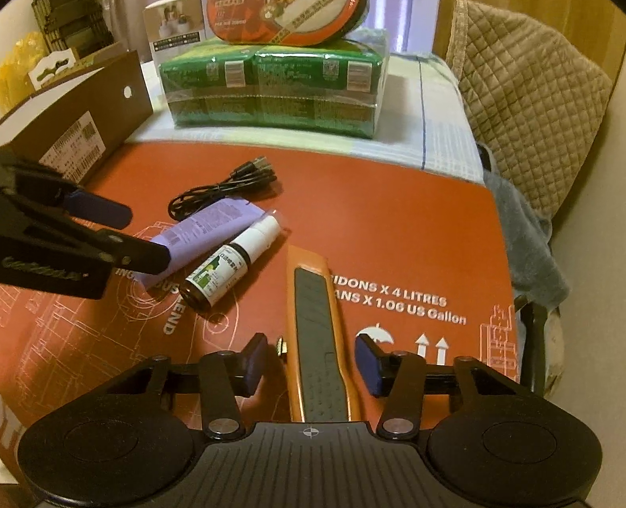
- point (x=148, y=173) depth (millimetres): 290
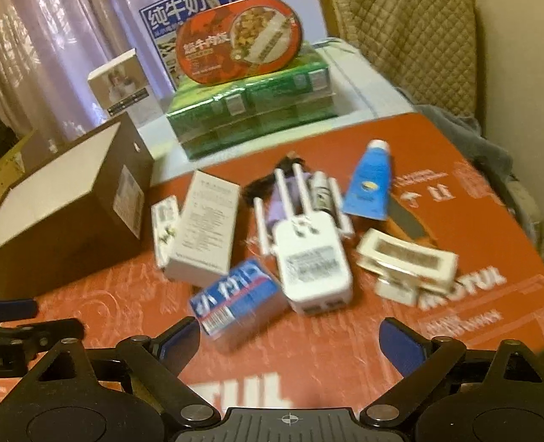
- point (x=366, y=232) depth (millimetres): 319
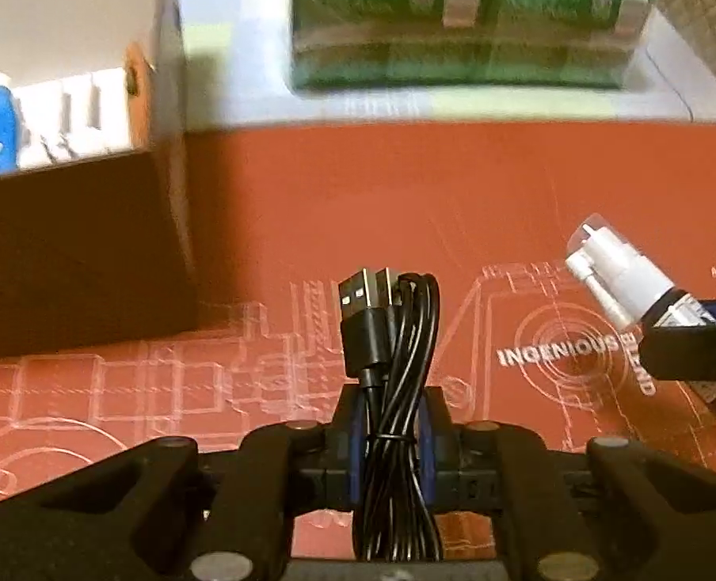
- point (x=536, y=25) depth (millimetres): 369
